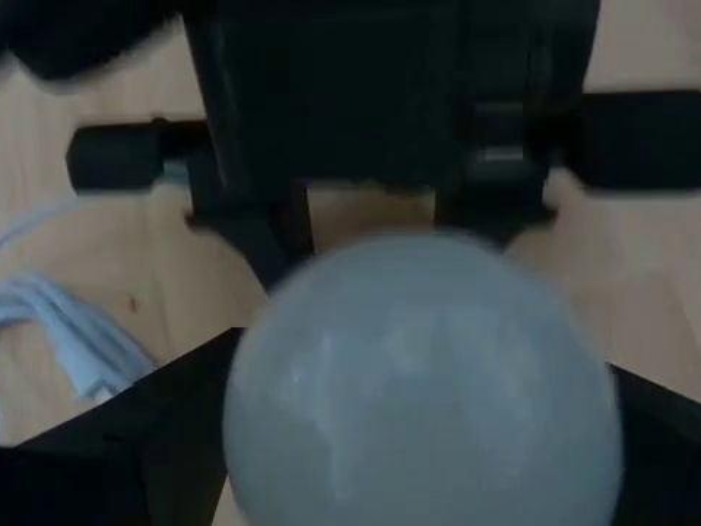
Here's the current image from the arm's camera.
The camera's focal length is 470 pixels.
more distant of the point at 301,263 / the point at 250,425	point at 301,263
the point at 390,63 distance from lens (metres)	0.08
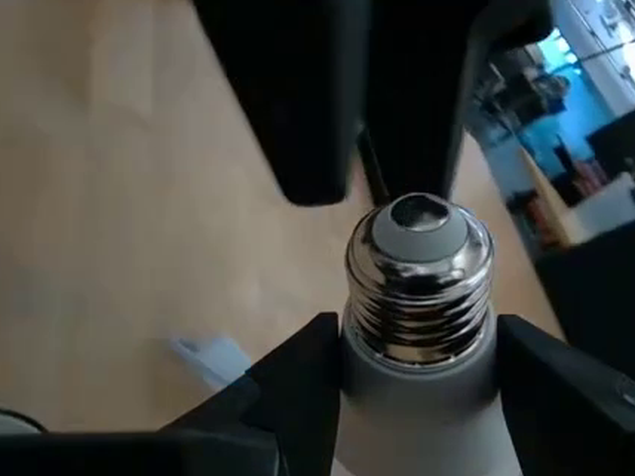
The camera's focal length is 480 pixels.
more distant of the point at 137,30 / the point at 595,318	point at 595,318
the point at 625,292 distance from lens (metres)	1.24
